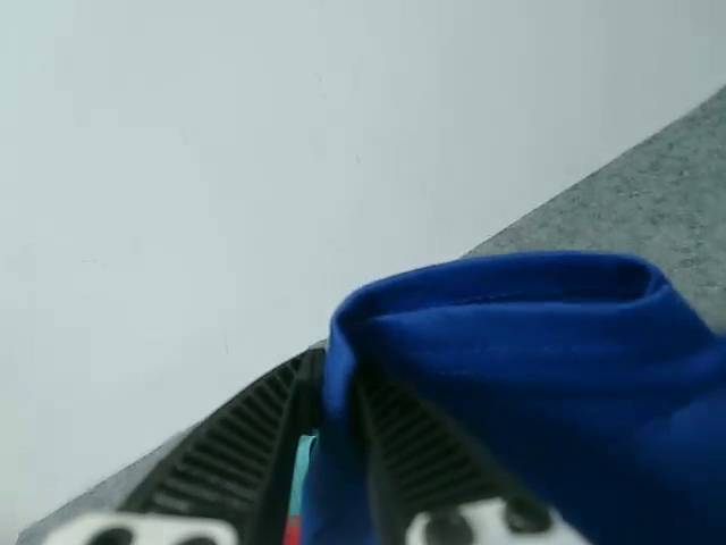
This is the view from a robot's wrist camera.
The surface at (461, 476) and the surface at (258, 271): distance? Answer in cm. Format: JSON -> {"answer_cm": 38.9}
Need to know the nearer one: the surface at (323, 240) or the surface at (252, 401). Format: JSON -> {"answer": "surface at (252, 401)"}
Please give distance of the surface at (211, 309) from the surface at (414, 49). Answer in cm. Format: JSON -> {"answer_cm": 28.1}
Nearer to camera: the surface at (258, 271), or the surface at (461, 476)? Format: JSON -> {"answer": "surface at (461, 476)"}
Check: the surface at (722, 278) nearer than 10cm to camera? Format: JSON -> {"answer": false}
